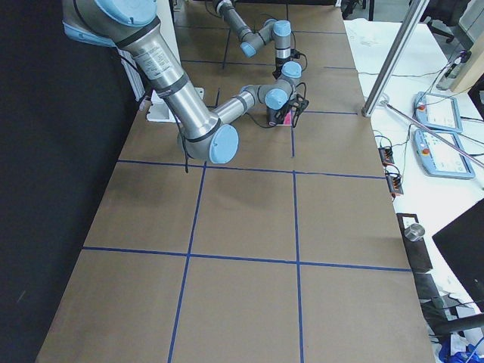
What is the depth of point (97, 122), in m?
1.237
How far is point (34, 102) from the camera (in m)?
0.841
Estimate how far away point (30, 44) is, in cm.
79.7
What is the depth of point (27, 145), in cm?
82.9
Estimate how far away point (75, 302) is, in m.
0.928
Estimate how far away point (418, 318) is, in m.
0.900
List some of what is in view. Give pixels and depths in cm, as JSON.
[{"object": "reacher grabber stick", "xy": [384, 99], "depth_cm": 164.9}, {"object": "small metal cup", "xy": [415, 232], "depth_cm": 108.0}, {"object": "aluminium frame post", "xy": [414, 14], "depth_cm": 102.6}]
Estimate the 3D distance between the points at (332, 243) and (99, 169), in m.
1.076
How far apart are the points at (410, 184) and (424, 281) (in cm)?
47.5
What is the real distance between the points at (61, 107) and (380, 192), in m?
1.265
